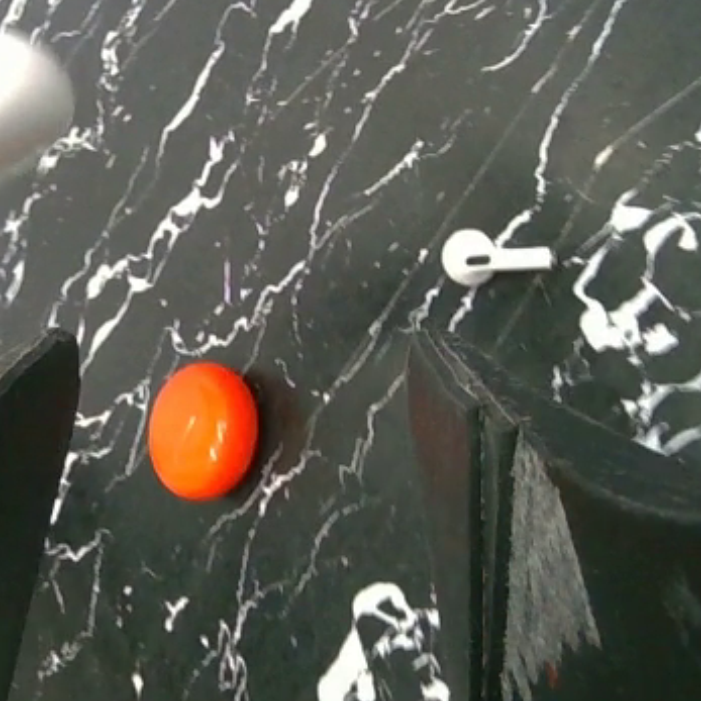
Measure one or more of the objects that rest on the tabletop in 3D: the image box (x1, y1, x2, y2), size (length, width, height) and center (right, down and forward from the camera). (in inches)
red ball: [147, 362, 259, 501]; [1.8, 1.6, 0.9]; [-2.0, 1.2, 11.5] in

